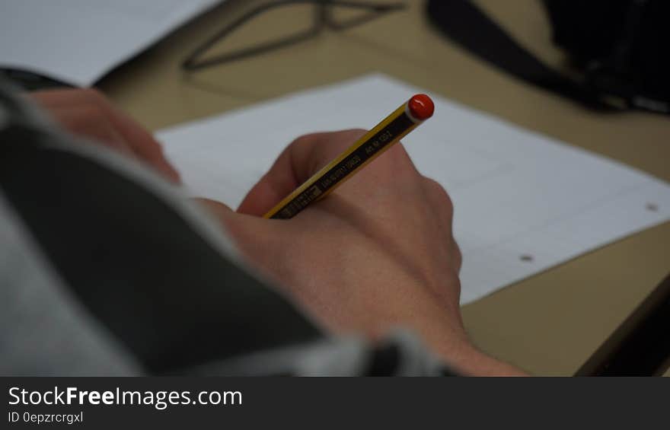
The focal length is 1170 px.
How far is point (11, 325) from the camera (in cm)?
26.7
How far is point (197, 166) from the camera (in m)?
0.525
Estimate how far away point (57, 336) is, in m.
0.264
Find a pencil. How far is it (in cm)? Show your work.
Position in the image: (356, 157)
Opposite edges: (268, 218), (431, 100)
Apparent size = sqrt((431 - 268)**2 + (218 - 100)**2) = 201 px
True size ~ 6.8 cm
Depth = focal length * true size / apparent size = 1170 * 6.8 / 201 = 39.6 cm
